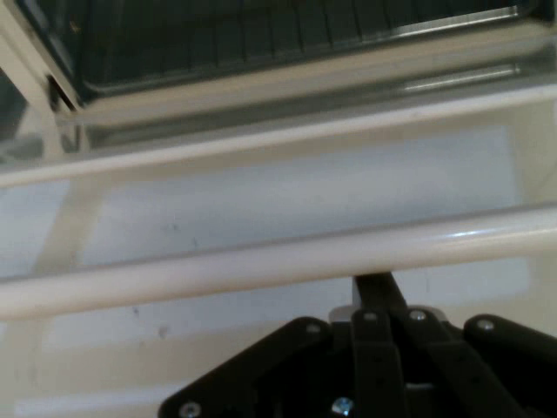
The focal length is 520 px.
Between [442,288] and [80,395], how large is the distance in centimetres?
25.0

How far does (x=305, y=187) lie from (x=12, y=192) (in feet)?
0.84

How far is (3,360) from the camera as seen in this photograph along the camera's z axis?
376 millimetres

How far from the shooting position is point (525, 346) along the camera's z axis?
125 millimetres

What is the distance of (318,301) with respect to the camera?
0.36m

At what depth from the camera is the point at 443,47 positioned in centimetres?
43.7

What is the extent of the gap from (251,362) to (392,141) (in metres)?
0.33

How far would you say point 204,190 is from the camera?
426mm

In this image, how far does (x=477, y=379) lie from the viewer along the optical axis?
104 mm

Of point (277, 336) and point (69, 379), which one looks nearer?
point (277, 336)

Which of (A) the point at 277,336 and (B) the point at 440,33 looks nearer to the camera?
(A) the point at 277,336

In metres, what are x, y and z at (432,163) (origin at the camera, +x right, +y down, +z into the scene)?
(0.117, -0.034, 0.401)

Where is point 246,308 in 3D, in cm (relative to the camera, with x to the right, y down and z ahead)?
(-2.2, 7.0, 36.5)

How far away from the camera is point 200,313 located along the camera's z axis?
36.9cm

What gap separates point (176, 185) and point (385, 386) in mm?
352

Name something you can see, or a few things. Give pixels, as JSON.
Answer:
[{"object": "door glass", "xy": [287, 192]}, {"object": "dark oven rack", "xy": [262, 36]}]

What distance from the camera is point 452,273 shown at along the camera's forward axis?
353mm
